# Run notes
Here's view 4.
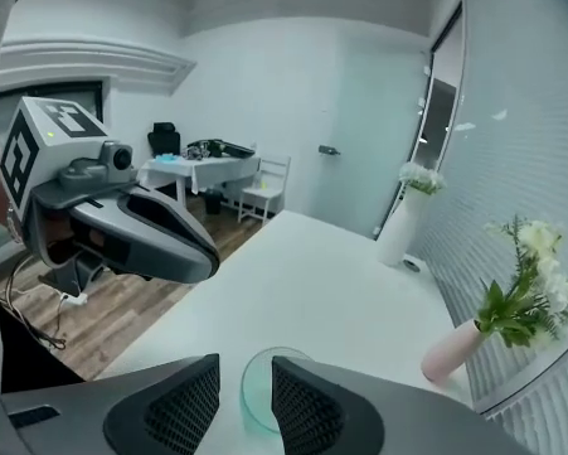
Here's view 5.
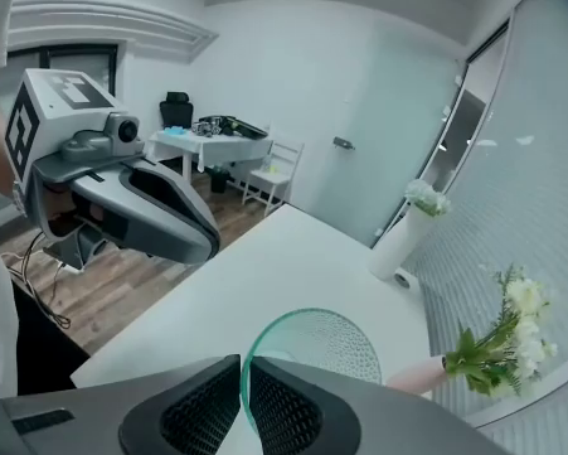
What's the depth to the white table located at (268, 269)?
43.9 cm
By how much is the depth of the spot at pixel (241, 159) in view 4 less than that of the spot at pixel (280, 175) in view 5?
36.1 cm
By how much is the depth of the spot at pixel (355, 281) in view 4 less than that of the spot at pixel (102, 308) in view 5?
28.7 cm
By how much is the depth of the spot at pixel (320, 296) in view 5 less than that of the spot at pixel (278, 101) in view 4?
156.2 cm
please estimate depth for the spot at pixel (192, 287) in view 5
32.2 cm
